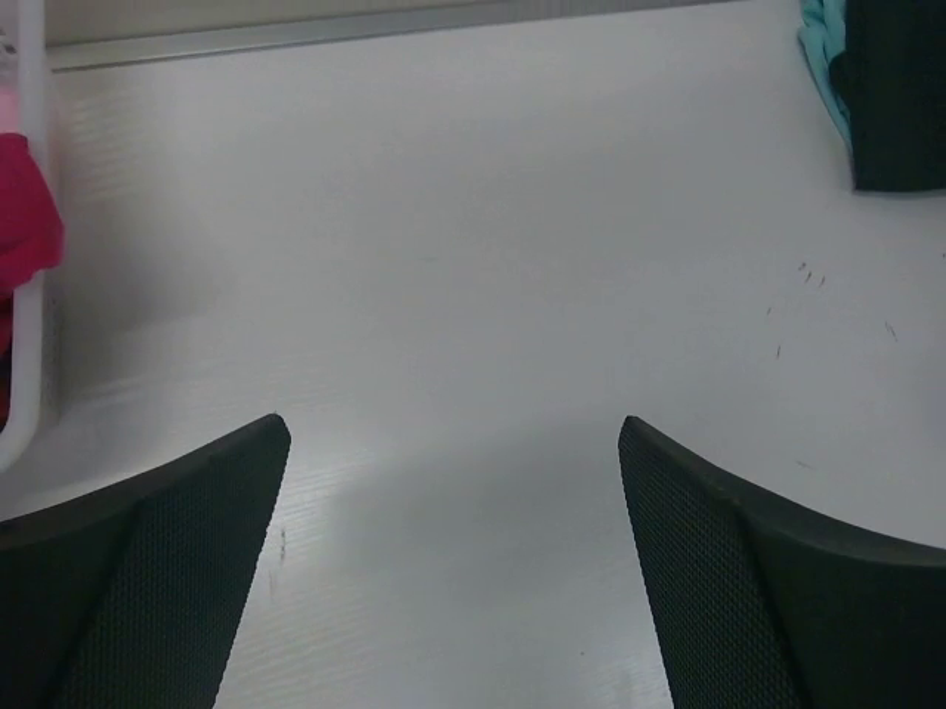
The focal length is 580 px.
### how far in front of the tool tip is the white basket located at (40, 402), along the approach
0.092 m along the approach axis.

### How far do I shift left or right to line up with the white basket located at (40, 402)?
I'd say 0.224 m left.

